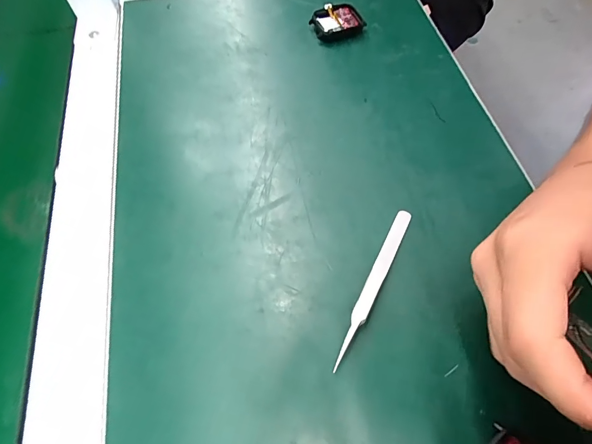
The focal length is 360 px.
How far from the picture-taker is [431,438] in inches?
7.42

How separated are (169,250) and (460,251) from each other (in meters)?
0.192

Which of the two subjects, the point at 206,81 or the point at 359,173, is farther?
the point at 206,81

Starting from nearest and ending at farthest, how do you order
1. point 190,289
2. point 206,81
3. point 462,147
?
1. point 190,289
2. point 462,147
3. point 206,81

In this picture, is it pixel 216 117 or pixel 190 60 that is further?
pixel 190 60

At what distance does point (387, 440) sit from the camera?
0.617 feet

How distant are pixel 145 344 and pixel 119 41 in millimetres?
291

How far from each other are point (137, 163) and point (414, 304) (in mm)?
225

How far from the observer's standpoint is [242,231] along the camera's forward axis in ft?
0.798

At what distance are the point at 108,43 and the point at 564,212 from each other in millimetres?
384

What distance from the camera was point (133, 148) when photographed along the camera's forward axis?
0.934 ft

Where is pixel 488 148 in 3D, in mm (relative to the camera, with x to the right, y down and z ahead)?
(149, -57, 277)

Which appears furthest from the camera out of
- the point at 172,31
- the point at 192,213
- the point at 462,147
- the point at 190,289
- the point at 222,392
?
the point at 172,31

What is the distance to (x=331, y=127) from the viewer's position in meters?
0.288

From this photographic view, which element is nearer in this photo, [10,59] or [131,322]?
[131,322]

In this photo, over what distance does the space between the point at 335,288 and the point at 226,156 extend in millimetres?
133

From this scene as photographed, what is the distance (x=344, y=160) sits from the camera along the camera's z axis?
274mm

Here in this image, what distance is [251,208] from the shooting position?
0.253m

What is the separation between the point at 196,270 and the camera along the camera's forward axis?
0.754 ft

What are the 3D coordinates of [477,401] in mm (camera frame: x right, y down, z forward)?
(100, 99, 197)

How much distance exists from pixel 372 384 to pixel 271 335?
6.3 centimetres

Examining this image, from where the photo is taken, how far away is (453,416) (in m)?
0.194

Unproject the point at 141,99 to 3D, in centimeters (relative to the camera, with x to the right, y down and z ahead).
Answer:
(-13.5, -10.7, 31.3)
